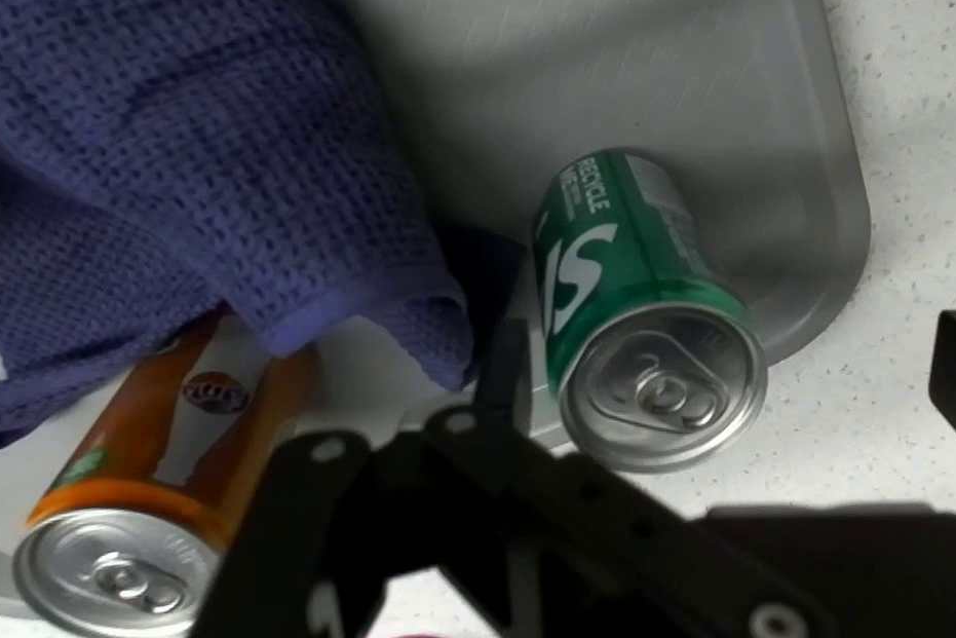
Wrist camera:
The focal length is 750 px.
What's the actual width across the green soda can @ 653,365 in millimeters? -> About 48 mm.
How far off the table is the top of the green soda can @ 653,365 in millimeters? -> It reaches 105 mm.
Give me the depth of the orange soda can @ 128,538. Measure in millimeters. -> It's 198 mm away.
